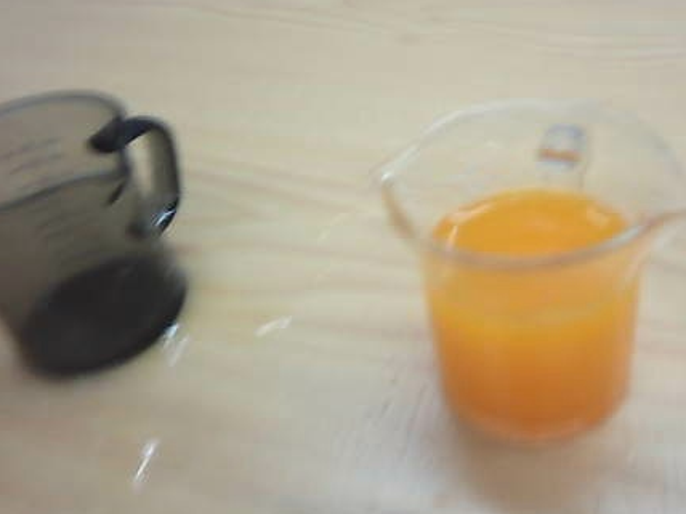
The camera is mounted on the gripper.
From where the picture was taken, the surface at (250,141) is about 0.302 m away.
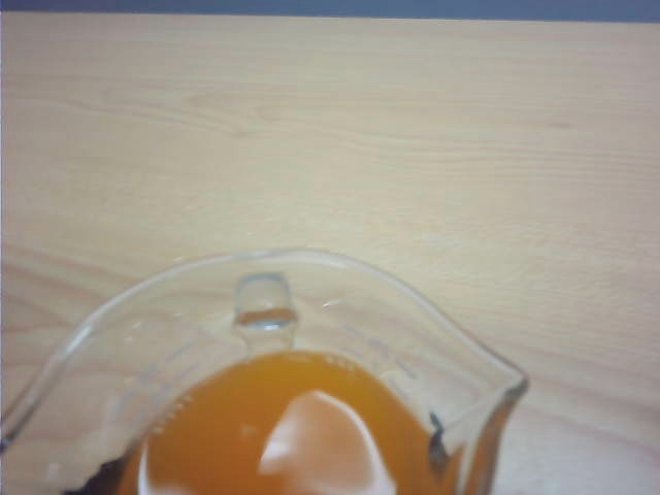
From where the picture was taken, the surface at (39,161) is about 0.243 m away.
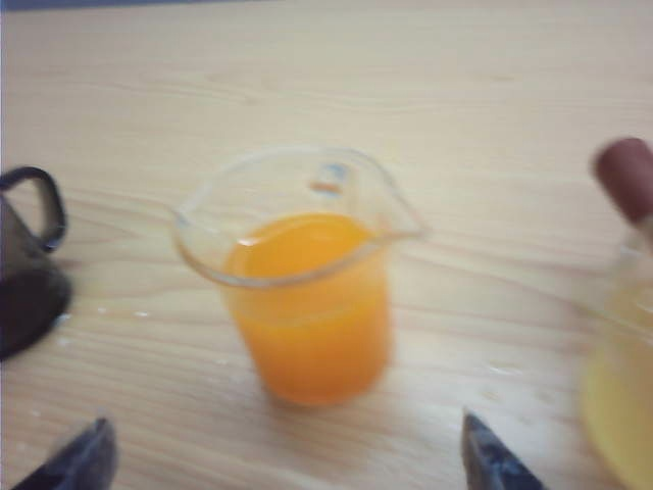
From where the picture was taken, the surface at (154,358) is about 0.168 m away.
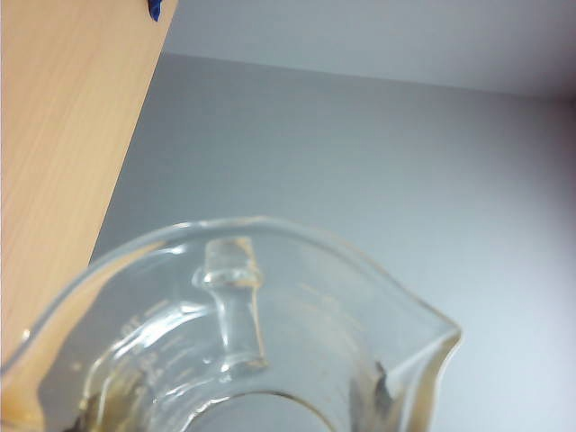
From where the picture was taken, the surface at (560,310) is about 1.516 m away.
